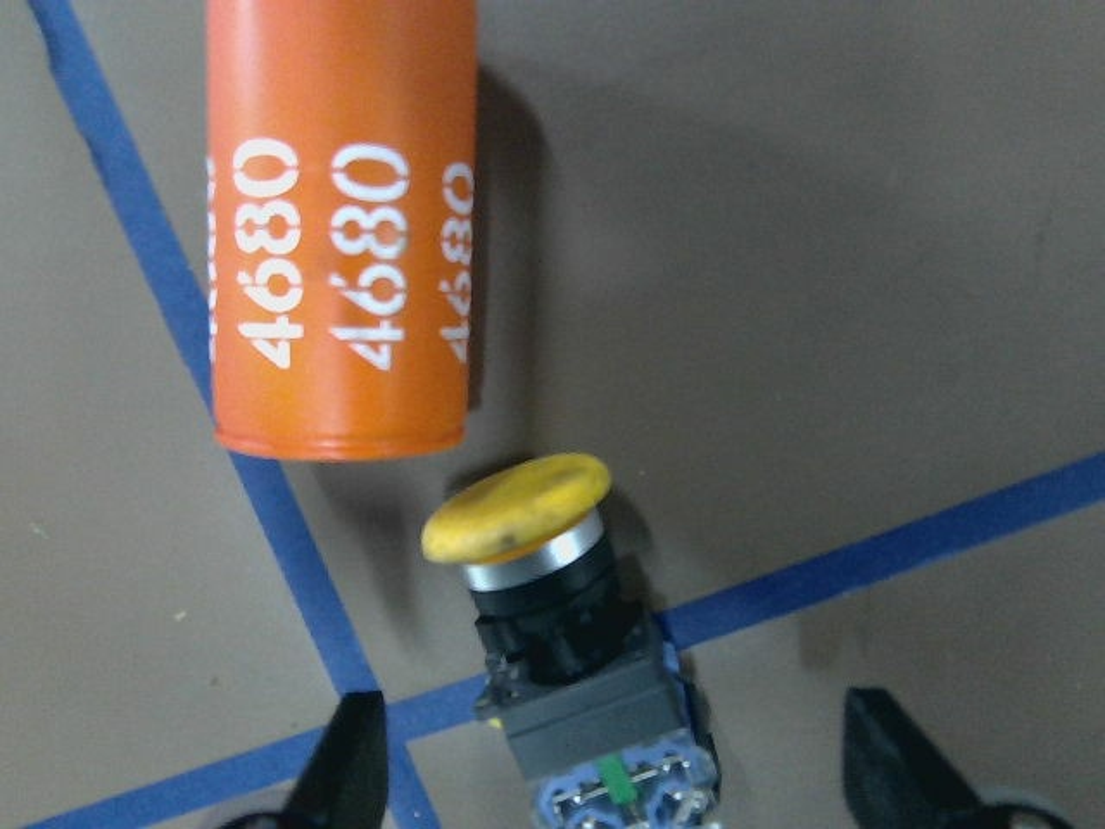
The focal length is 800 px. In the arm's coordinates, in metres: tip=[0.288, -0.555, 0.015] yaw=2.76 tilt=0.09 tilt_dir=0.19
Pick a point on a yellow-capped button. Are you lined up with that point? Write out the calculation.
Yellow-capped button: pixel (520, 508)
Spot straight below the gripper: (618, 704)
Gap right in the image ~ -0.018 m
Gap up in the image ~ 0.044 m
Image right, in the arm's axes = (cos(yaw), sin(yaw)) = (cos(2.76), sin(2.76)) = (-0.928, 0.372)
Image up, in the arm's axes = (-sin(yaw), cos(yaw)) = (-0.372, -0.928)
Move = gap right * image right + gap up * image up = -0.018 * (-0.928, 0.372) + 0.044 * (-0.372, -0.928) = (0.000, -0.048) m
Target = tip + move = (0.288, -0.555) + (0.000, -0.048) = (0.288, -0.603) m
Distance to move = sqrt(0.000**2 + (-0.048)**2) = 0.048 m
Lined up (within 0.02 m)? 0.048 >= 0.02, so no
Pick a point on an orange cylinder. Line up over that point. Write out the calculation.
Orange cylinder: pixel (342, 99)
Spot straight below the gripper: (618, 704)
Gap right in the image ~ -0.042 m
Gap up in the image ~ 0.111 m
Image right, in the arm's axes = (cos(yaw), sin(yaw)) = (cos(2.76), sin(2.76)) = (-0.928, 0.372)
Image up, in the arm's axes = (-sin(yaw), cos(yaw)) = (-0.372, -0.928)
Move = gap right * image right + gap up * image up = -0.042 * (-0.928, 0.372) + 0.111 * (-0.372, -0.928) = (-0.002, -0.119) m
Target = tip + move = (0.288, -0.555) + (-0.002, -0.119) = (0.286, -0.674) m
Distance to move = sqrt((-0.002)**2 + (-0.119)**2) = 0.119 m
Already lined up (within 0.02 m)? 0.119 >= 0.02, so no
